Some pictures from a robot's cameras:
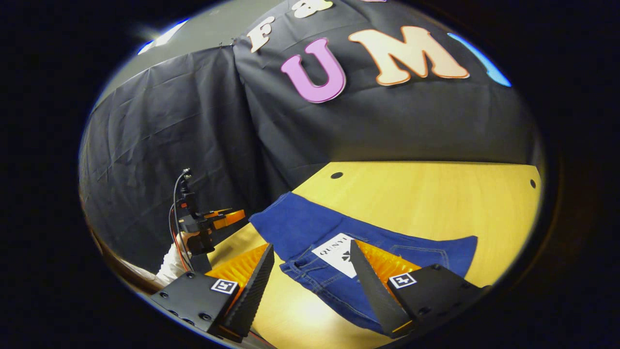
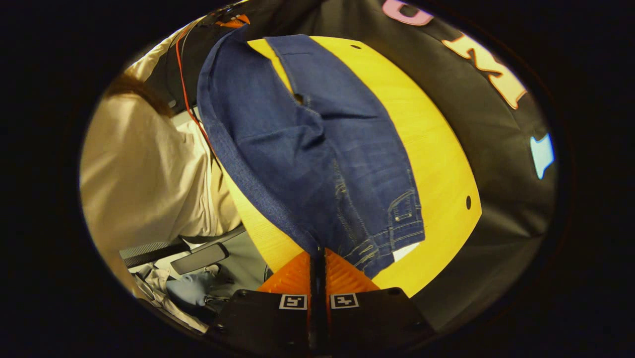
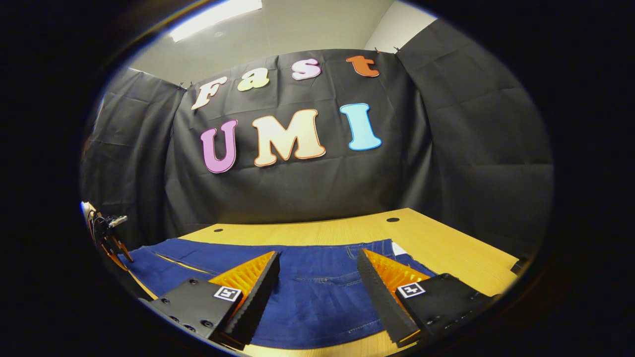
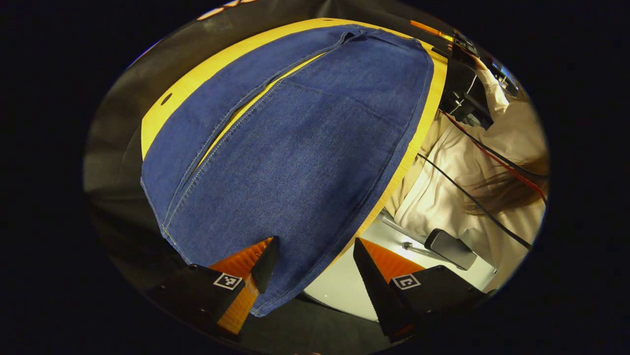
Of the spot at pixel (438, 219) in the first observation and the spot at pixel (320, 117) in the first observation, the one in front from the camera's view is the spot at pixel (438, 219) in the first observation.
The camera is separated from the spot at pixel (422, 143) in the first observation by 458 millimetres.
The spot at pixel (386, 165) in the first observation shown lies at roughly 611 millimetres from the camera.
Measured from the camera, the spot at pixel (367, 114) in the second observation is 317 millimetres away.
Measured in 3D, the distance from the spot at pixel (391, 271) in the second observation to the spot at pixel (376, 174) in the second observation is 238 millimetres.
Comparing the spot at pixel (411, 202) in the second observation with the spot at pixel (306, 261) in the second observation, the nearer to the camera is the spot at pixel (306, 261) in the second observation.
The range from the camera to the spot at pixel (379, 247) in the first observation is 255 millimetres.
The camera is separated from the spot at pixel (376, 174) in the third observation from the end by 287 millimetres.
